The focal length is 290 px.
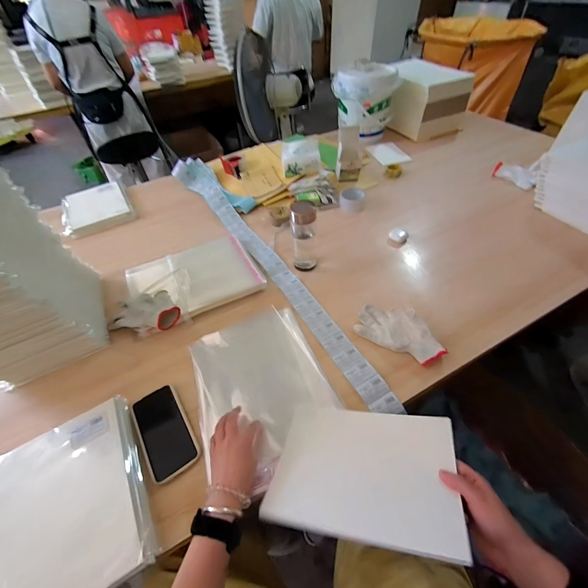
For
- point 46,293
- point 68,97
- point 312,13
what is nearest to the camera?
point 46,293

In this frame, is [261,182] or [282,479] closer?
[282,479]

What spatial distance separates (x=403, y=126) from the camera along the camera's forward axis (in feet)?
4.318

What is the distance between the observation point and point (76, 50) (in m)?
1.586

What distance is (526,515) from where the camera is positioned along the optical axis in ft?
2.762

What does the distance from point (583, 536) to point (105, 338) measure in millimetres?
1386

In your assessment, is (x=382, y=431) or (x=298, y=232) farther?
(x=298, y=232)

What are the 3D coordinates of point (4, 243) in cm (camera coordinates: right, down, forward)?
(-47.2, -8.2, 46.6)

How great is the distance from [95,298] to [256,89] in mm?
1192

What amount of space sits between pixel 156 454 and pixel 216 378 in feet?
0.536

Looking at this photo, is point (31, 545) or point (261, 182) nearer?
point (31, 545)

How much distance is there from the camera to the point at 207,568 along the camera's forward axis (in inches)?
13.01

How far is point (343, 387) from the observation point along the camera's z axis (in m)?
0.571

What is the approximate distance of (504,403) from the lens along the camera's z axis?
888 mm

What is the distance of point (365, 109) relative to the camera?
3.949ft

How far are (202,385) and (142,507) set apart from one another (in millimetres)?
214

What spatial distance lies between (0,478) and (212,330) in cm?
40.4

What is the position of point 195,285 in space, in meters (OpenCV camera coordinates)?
(-0.260, -0.024, 0.751)

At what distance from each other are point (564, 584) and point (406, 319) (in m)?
0.417

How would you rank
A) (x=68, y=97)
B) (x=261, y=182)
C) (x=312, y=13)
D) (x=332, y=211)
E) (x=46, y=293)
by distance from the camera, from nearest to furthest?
(x=46, y=293) < (x=332, y=211) < (x=261, y=182) < (x=68, y=97) < (x=312, y=13)

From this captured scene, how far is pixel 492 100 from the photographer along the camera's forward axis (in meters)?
1.988

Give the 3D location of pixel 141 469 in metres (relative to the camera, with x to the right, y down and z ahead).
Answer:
(-0.260, 0.299, 0.488)

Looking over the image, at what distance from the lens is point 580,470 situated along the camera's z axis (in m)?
0.771
